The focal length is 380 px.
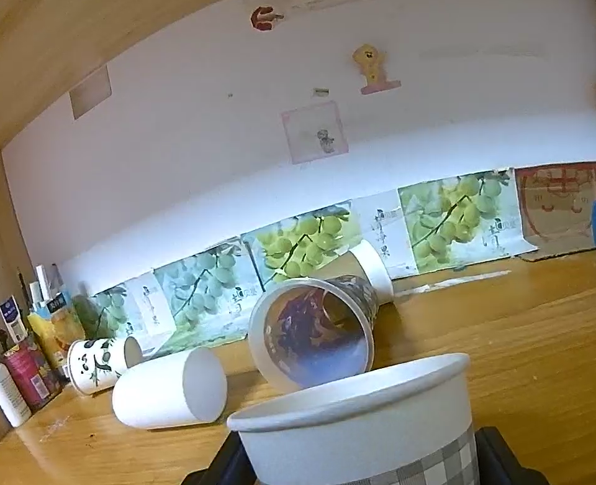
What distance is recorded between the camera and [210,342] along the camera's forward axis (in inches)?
17.69

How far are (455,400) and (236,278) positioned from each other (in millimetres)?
466

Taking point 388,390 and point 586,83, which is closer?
point 388,390

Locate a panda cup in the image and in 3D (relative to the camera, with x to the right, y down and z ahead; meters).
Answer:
(102, 364), at (-0.237, 0.127, 0.394)

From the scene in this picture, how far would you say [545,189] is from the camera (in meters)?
0.428

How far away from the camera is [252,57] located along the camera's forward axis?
461 millimetres

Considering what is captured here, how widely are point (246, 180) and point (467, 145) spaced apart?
0.282m

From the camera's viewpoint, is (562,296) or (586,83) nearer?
(562,296)

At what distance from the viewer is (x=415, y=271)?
0.462 m

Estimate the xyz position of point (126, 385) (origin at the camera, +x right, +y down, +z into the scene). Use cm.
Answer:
(-14.6, 10.7, 27.8)

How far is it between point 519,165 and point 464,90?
0.119 meters

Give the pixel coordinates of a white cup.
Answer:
[171,395]

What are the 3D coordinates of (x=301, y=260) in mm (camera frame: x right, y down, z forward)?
(5, 24, 509)

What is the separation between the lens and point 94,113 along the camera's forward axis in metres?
0.509

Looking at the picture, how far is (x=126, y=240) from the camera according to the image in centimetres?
54.4

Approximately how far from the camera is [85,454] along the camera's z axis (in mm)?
283

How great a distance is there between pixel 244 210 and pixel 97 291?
0.292 m

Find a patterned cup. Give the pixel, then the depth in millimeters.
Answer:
(313,332), 316 millimeters

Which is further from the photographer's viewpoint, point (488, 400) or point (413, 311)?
point (413, 311)

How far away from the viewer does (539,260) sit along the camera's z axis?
0.374m
